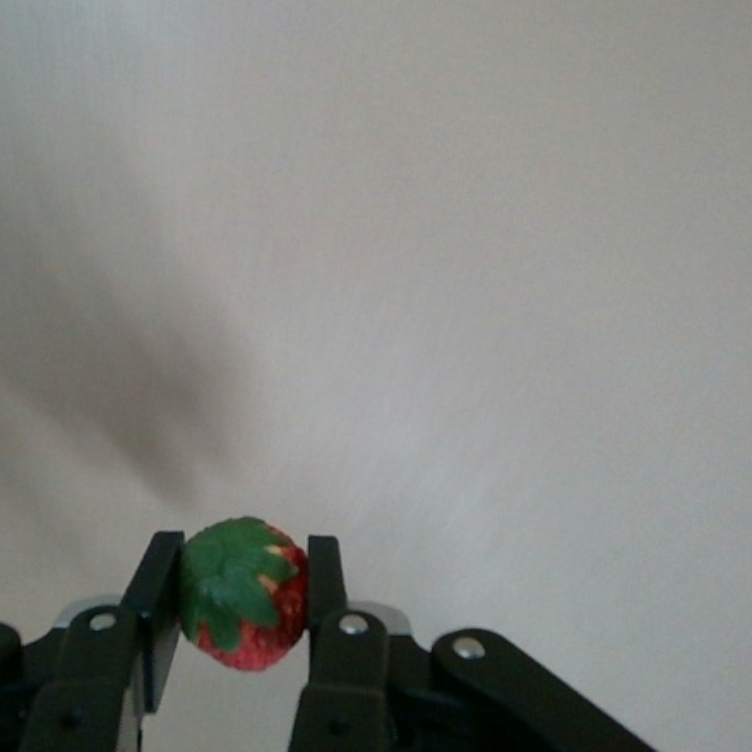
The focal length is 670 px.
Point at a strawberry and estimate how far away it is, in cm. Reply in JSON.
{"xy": [242, 614], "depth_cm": 12.9}
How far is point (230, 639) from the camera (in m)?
0.13
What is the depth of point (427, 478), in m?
0.22
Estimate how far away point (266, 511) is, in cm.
21.7
